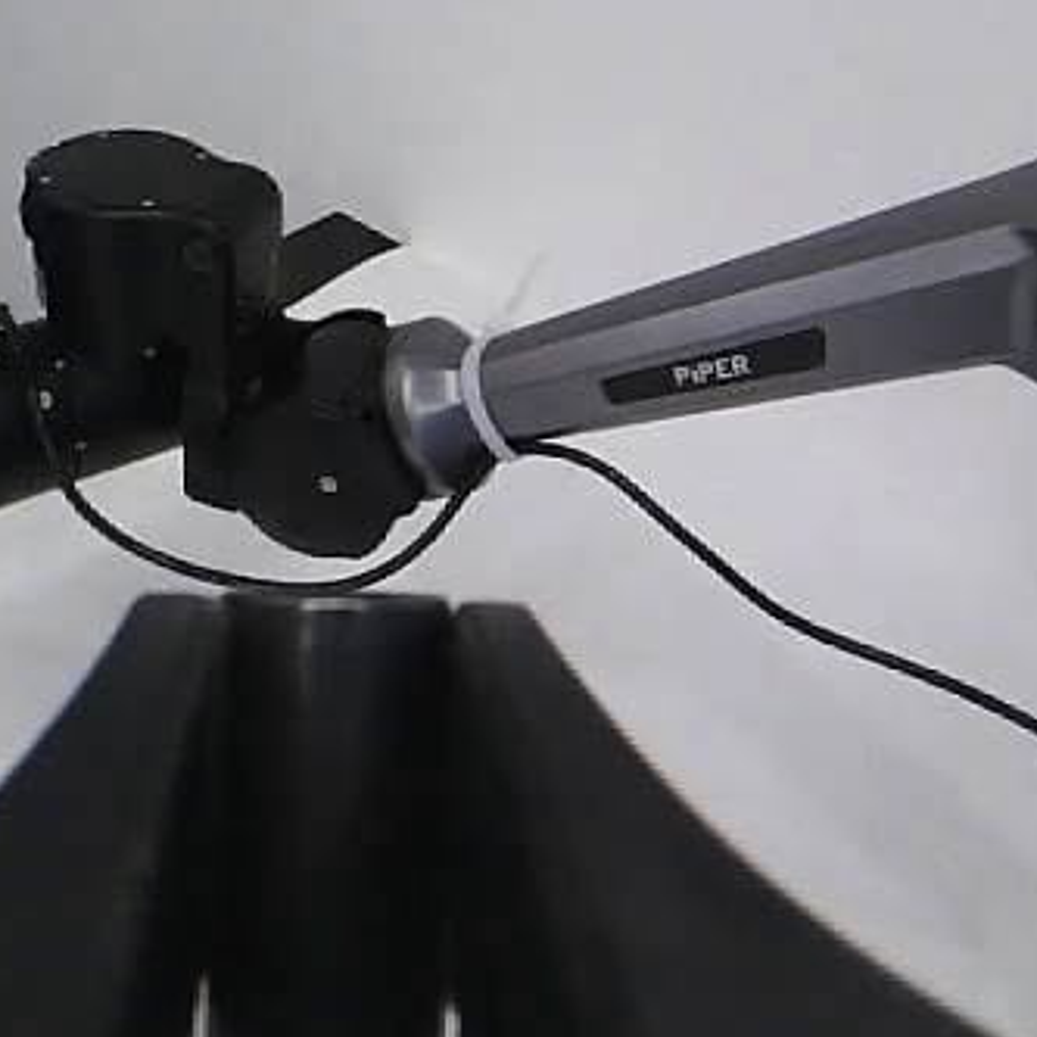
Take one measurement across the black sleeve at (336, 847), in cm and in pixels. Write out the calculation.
Physical size ≈ 1.6 cm
Edge pixels: (217, 846), (444, 849)
Apparent size = sqrt((444 - 217)^2 + (849 - 846)^2) = 227 px
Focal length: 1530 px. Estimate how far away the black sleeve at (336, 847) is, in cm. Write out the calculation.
Distance = focal length * physical size / apparent size = 1530 * 1.6 / 227 = 10.8 cm
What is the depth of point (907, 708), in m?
0.72
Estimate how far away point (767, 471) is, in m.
0.85
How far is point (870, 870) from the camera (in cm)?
63.7
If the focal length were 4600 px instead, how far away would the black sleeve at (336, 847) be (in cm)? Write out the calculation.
Distance = focal length * physical size / apparent size = 4600 * 1.6 / 227 = 32.4 cm
